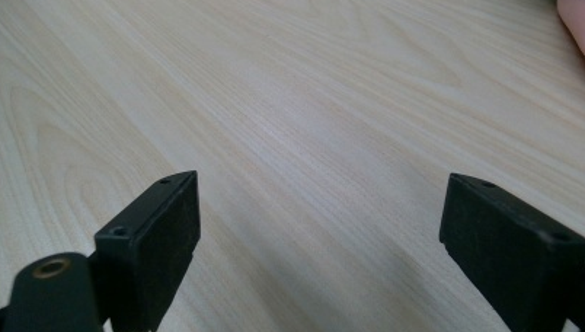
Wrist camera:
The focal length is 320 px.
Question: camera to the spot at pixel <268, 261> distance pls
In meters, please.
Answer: The camera is 0.125 m from the spot at pixel <268, 261>.

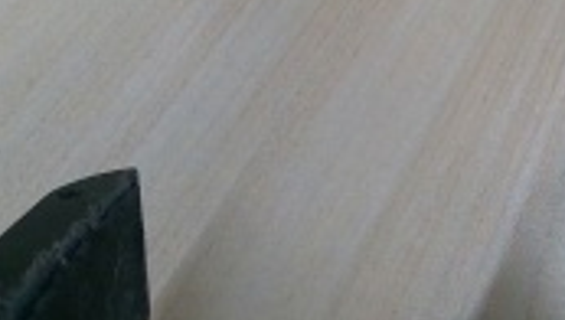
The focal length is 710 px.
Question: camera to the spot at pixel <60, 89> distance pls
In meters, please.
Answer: The camera is 0.126 m from the spot at pixel <60, 89>.

